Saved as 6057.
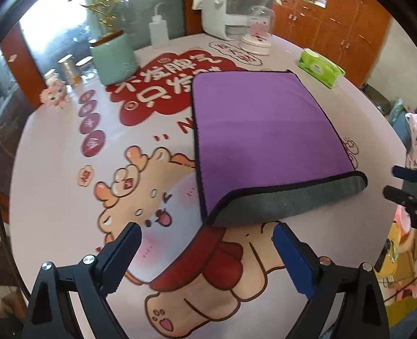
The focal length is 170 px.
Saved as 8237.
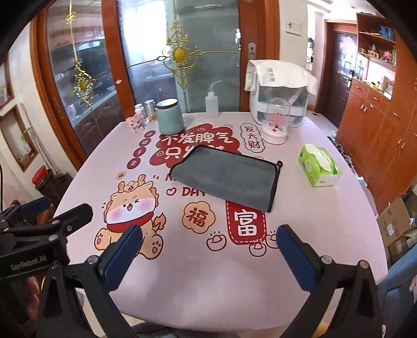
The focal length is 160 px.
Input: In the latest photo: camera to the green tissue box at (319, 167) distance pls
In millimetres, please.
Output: 390mm.
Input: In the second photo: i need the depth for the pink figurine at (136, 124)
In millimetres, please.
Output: 690mm.
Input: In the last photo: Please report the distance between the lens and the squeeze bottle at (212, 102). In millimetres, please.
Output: 700mm.
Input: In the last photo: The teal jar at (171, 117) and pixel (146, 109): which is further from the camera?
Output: Pixel (146, 109).
